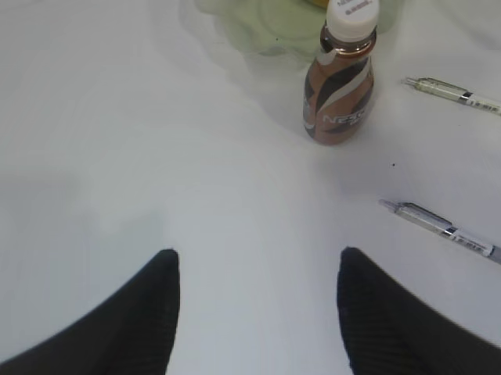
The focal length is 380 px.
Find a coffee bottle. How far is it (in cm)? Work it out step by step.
Location: (340, 78)
Edges: (309, 69), (373, 73)
Size in pixels = sqrt((373 - 309)^2 + (73 - 69)^2) = 64 px
Physical size ≈ 4.8 cm
Depth = focal length * physical size / size in pixels = 380 * 4.8 / 64 = 28.5 cm
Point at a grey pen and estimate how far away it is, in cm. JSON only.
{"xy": [418, 215], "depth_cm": 34.6}
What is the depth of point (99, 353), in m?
0.066
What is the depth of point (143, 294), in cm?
8.9
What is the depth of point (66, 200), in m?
0.394
